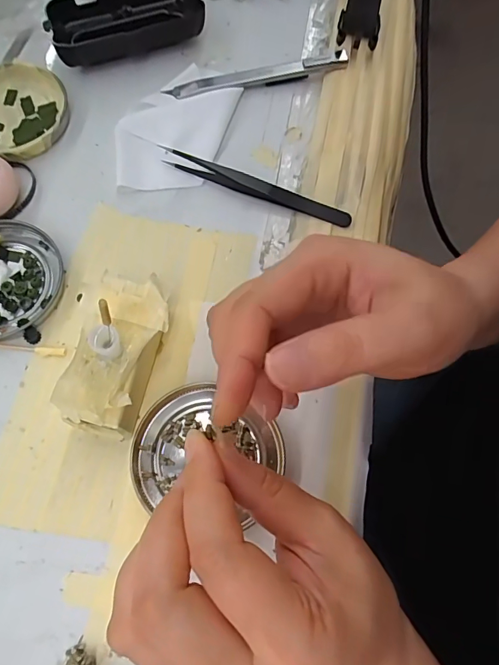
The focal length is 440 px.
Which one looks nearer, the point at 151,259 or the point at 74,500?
the point at 74,500

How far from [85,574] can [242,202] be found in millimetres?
238

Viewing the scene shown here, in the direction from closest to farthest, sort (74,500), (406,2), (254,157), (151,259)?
(74,500) → (151,259) → (254,157) → (406,2)

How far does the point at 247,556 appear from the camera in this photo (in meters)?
0.13

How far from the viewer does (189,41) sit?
33.7cm

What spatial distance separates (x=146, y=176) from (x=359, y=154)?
0.14 metres

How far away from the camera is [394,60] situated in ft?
1.11

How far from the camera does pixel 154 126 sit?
1.019 ft

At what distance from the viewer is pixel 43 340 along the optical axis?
0.26 meters

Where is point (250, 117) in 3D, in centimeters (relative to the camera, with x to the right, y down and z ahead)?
(0.0, -15.4, 32.0)

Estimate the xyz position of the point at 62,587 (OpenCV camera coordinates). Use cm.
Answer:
(-9.4, 12.9, 21.0)

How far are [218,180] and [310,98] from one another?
3.87 inches

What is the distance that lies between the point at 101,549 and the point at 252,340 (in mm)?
149

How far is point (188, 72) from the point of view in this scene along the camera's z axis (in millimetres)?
326

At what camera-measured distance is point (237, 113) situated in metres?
0.32

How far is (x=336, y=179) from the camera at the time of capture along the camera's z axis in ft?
0.98

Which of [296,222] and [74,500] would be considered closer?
[74,500]

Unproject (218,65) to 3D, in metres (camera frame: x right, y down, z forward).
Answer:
(-0.024, -0.200, 0.336)

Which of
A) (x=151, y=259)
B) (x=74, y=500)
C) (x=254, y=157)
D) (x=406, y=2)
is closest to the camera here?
(x=74, y=500)

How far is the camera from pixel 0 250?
0.889 ft

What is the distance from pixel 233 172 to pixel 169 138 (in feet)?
0.20

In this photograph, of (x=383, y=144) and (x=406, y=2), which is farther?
(x=406, y=2)

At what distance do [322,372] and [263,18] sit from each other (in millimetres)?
336
